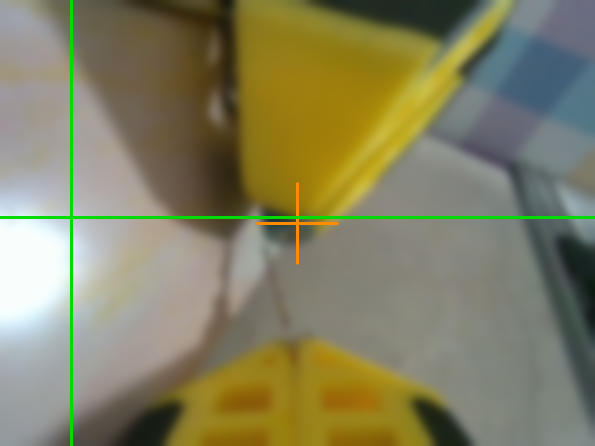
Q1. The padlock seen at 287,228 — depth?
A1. It's roughly 8.3 cm from the lens.

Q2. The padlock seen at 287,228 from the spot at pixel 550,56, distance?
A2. approx 62.7 cm

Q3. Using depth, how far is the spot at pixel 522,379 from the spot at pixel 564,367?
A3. My estimate is 5.2 cm.

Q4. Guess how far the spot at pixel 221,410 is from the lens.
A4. Its depth is about 7.1 cm.

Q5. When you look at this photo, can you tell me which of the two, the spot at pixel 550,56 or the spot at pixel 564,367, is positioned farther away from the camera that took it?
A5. The spot at pixel 550,56 is further.

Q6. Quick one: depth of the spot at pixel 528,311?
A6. The depth is 32.3 cm.

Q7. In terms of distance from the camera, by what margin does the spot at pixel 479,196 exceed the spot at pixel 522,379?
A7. My estimate is 19.8 cm.

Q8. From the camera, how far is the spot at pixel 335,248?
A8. Its depth is about 30.6 cm.

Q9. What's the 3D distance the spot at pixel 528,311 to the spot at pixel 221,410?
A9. Looks like 34.1 cm.

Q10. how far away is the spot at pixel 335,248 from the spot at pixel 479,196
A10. About 26.1 cm.

